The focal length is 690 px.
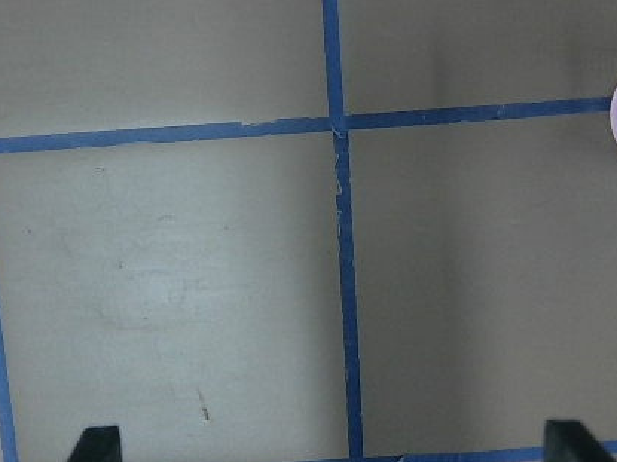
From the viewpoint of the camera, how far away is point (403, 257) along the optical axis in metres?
0.470

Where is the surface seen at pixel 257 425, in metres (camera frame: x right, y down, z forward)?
(-0.036, 0.136, 0.490)

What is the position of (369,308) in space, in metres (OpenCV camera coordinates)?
(0.041, 0.052, 0.476)

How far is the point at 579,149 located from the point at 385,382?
0.667 ft

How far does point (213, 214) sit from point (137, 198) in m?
0.051

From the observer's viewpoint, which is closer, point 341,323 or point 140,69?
point 140,69

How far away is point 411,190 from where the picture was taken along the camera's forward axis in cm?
46.0

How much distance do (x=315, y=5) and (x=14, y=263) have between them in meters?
0.264

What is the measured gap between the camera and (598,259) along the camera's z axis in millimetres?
476

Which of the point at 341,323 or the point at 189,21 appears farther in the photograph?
the point at 341,323

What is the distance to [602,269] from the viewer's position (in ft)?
1.566

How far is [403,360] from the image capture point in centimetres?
48.5

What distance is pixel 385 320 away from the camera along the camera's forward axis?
1.569 feet

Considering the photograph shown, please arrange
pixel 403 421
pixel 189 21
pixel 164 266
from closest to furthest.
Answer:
pixel 189 21
pixel 164 266
pixel 403 421

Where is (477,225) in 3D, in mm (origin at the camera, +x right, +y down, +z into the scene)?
(113, -4, 467)

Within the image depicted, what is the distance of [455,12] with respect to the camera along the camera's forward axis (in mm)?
438

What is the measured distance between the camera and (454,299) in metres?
0.477

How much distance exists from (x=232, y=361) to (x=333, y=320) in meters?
0.075

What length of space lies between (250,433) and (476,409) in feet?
0.520

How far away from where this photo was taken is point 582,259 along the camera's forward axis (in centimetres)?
47.5

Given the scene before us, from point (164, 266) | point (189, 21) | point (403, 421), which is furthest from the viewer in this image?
point (403, 421)

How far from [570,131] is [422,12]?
12.4cm
